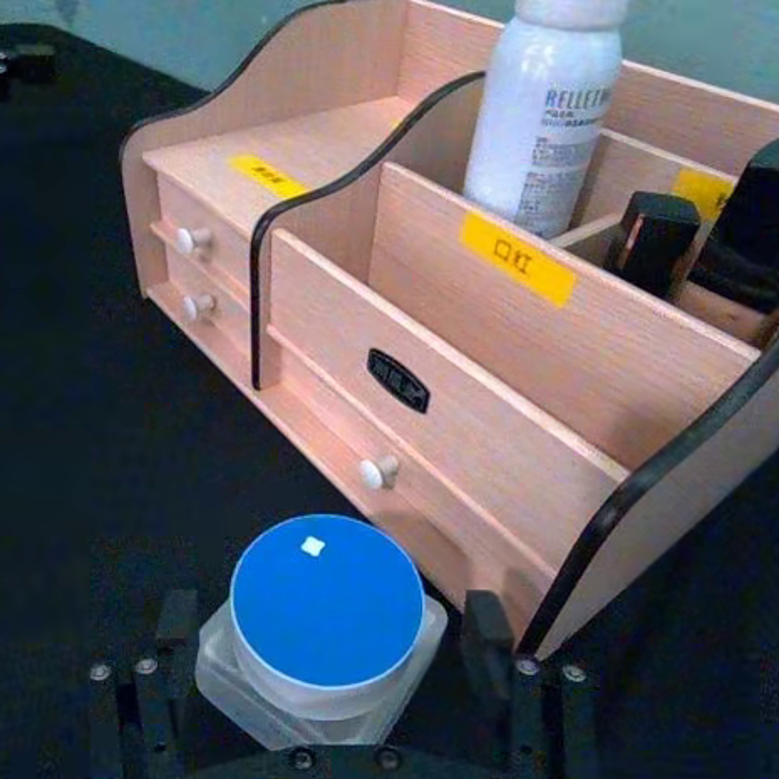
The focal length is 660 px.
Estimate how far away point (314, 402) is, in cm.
29.9
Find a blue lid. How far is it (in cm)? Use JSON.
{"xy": [325, 590], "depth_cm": 18.0}
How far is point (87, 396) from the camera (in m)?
0.32
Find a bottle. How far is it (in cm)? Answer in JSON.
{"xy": [557, 62], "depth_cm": 21.4}
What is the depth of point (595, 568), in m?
0.18
